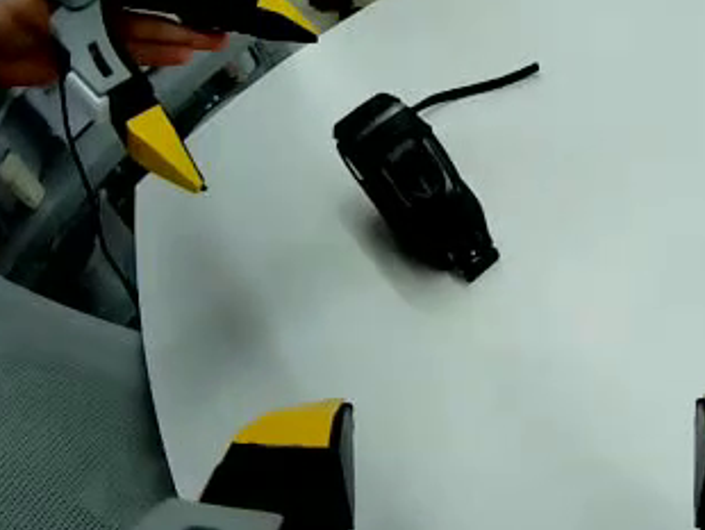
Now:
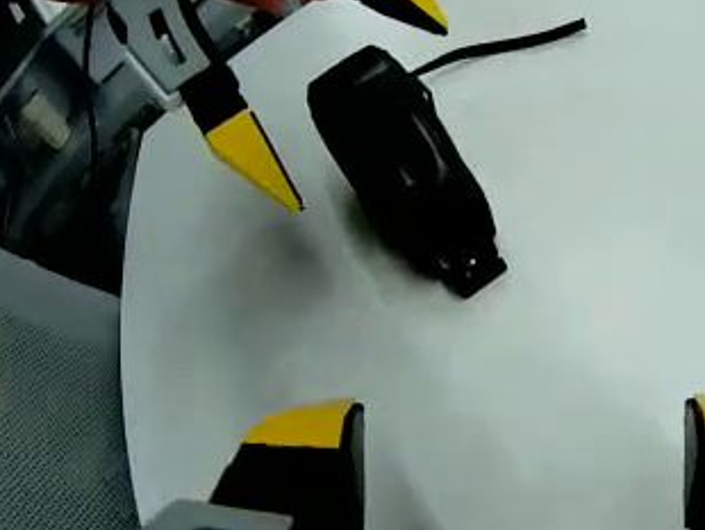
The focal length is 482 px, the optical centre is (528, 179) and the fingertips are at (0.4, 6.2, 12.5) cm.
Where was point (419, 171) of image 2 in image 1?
[430, 186]
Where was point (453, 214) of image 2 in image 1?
[455, 221]
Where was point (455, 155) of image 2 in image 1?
[456, 174]
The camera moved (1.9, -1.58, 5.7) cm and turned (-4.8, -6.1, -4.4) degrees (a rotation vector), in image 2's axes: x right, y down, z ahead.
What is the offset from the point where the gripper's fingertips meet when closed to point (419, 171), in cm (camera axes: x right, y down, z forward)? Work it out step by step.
Match in image 1: (430, 186)
Lens distortion: small
Corrected for the turn = (430, 186) rotated by (4.8, 6.1, 4.4) degrees = (484, 140)
Shift in x = 484 - 419 = 65 px
Pixels from centre = 484 - 528 = -44 px
Depth = (focal length × move right - pixels from centre × move ahead) / shift = (482 × 1.9 - (-44) × 5.7) / 65 = (915.8 - (-250.8)) / 65 = 1166.6 / 65 = 17.9 cm
Right of the camera = (x - centre x) × depth / focal length = (419 - 528) × 17.9 / 482 = -4.0 cm
Down from the camera = (y - centre y) × depth / focal length = (171 - 179) × 17.9 / 482 = -0.3 cm
From the fingertips = (right, down, depth) - fingertips = (-4.0, -0.3, 17.9) - (0.4, 6.2, 12.5) = (-4.4, -6.5, 5.4) cm
Is that point where the fingertips would close? no
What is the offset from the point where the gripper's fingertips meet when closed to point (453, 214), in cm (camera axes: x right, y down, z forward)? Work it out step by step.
Match in image 1: (455, 221)
Lens distortion: small
Corrected for the turn = (455, 221) rotated by (4.8, 6.1, 4.4) degrees = (506, 177)
Shift in x = 506 - 453 = 53 px
Pixels from centre = 506 - 528 = -22 px
Depth = (focal length × move right - pixels from centre × move ahead) / shift = (482 × 1.9 - (-22) × 5.7) / 53 = (915.8 - (-125.4)) / 53 = 1041.2 / 53 = 19.6 cm
Right of the camera = (x - centre x) × depth / focal length = (453 - 528) × 19.6 / 482 = -3.0 cm
Down from the camera = (y - centre y) × depth / focal length = (214 - 179) × 19.6 / 482 = 1.4 cm
From the fingertips = (right, down, depth) - fingertips = (-3.0, 1.4, 19.6) - (0.4, 6.2, 12.5) = (-3.4, -4.8, 7.1) cm
Is that point where the fingertips would close? no
